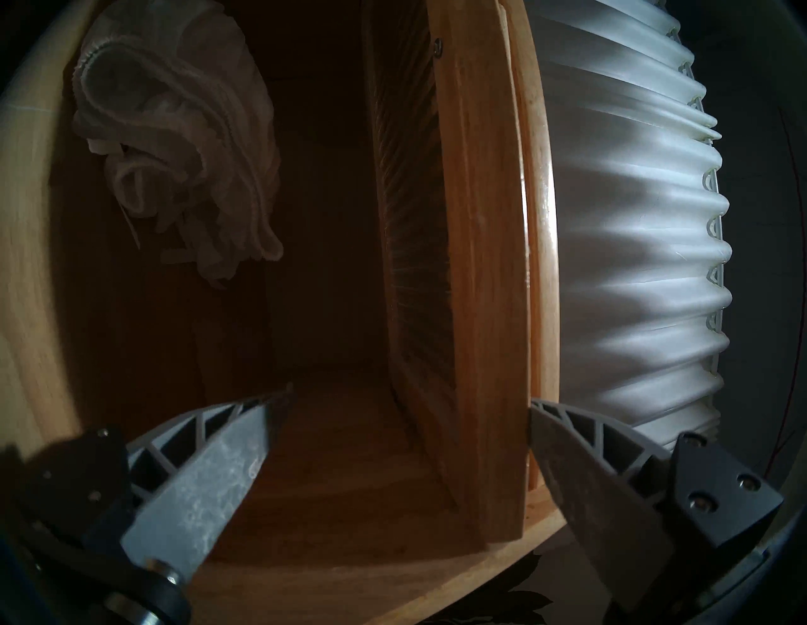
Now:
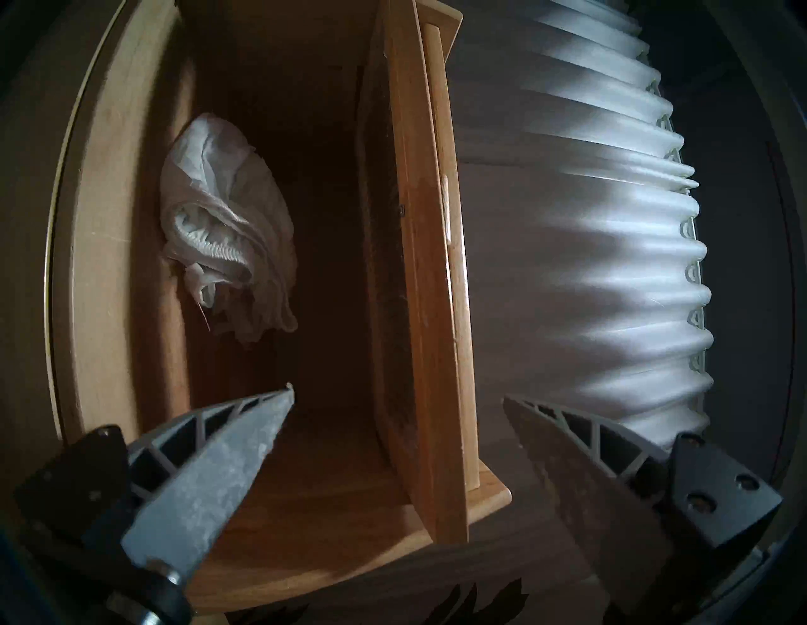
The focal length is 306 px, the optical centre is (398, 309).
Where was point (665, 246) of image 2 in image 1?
[689, 196]
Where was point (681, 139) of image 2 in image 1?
[703, 88]
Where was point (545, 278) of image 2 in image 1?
[566, 223]
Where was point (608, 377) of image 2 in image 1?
[627, 332]
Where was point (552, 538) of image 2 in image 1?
hidden
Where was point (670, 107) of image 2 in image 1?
[691, 56]
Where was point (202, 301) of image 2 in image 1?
[125, 202]
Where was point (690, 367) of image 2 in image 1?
[708, 325]
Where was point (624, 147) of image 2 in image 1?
[648, 88]
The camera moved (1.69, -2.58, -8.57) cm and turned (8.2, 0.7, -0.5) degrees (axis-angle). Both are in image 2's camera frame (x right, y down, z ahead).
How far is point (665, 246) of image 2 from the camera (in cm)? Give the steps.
Same point in image 1: (689, 196)
Lens distortion: too large to triangulate
Depth by eye ≈ 130.3 cm
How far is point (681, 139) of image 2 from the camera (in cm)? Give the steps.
Same point in image 1: (703, 88)
Lens distortion: too large to triangulate
Depth by eye ≈ 134.2 cm
